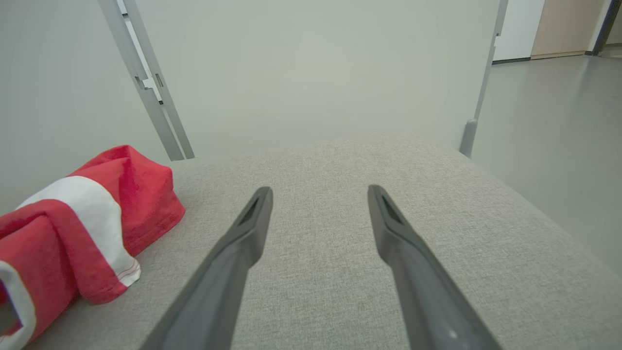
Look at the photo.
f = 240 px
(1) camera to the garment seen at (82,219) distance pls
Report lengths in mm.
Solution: about 198 millimeters
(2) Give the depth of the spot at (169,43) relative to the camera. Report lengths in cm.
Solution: about 61.5 centimeters
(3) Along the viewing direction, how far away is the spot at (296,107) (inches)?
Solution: about 29.1 inches
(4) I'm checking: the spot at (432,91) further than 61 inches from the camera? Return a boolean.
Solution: false
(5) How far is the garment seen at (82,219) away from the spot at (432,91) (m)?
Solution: about 0.873 meters
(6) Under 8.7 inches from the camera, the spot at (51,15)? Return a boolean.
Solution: false
